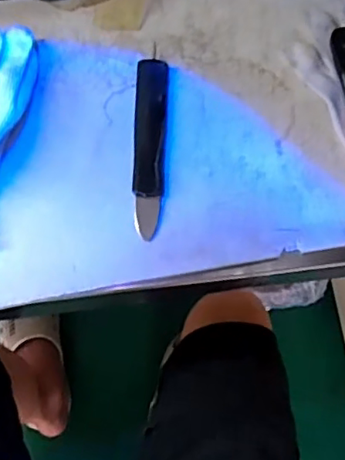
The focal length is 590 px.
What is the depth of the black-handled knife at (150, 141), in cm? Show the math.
Opposite edges: (153, 43), (145, 241)
Physical size parallel to the image plane ≈ 17.2 cm
Apparent size = √((153 - 145)² + (241 - 43)²) = 198 px
Distance from the camera = focal length × physical size / apparent size = 590 × 17.2 / 198 = 51.3 cm
